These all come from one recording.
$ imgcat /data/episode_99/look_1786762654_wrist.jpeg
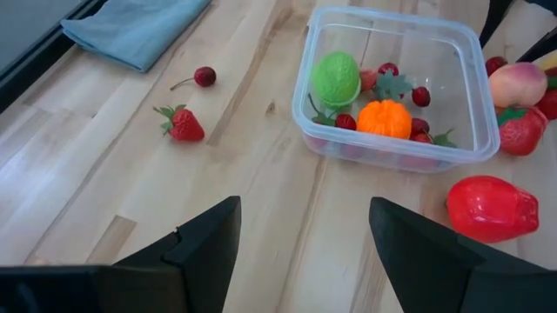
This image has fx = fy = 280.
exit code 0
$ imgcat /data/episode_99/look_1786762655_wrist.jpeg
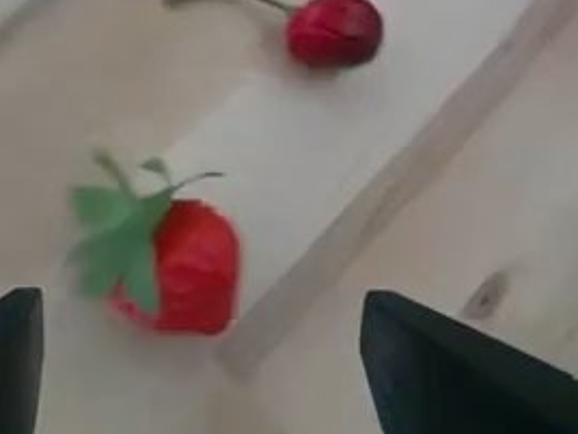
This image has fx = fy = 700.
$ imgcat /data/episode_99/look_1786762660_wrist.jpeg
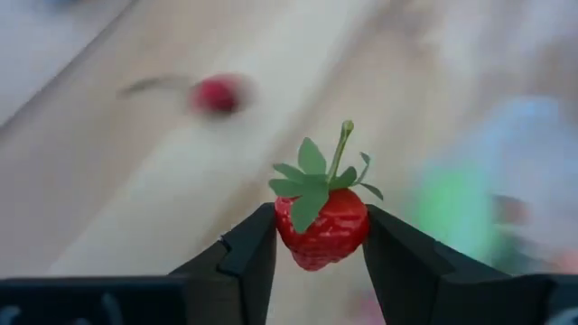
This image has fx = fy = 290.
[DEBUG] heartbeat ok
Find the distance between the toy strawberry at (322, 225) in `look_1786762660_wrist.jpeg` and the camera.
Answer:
9.0 cm
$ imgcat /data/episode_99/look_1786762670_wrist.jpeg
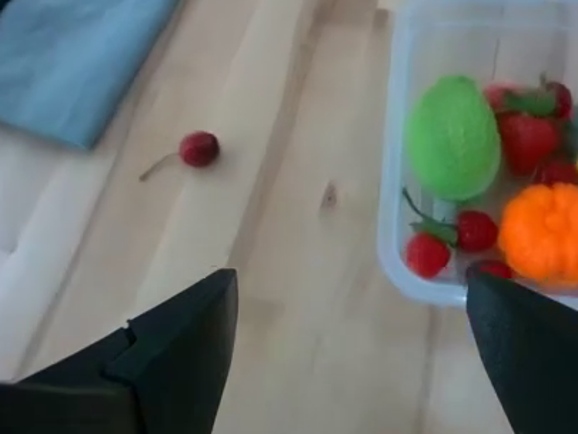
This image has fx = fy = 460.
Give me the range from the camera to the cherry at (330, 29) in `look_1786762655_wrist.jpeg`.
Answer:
18.0 cm
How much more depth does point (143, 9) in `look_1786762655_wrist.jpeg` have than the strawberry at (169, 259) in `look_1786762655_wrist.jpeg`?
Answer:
2.8 cm
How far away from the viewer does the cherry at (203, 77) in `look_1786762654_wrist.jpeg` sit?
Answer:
32.3 cm
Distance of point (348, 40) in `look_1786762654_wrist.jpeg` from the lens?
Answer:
38.0 cm
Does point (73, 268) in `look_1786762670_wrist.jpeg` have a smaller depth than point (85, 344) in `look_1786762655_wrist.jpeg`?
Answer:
no
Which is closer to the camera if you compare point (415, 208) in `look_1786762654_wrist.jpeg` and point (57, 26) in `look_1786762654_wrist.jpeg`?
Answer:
point (415, 208) in `look_1786762654_wrist.jpeg`
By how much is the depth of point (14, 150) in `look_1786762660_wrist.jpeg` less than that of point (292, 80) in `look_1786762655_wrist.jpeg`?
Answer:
7.3 cm
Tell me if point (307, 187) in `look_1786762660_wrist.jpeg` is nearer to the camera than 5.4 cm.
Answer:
no
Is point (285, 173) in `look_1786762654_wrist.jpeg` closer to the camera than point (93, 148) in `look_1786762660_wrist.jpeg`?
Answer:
no
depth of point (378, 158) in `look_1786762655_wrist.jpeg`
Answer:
20.3 cm
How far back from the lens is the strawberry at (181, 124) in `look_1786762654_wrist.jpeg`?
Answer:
27.7 cm
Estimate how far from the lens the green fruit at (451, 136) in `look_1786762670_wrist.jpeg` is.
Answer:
22.9 cm
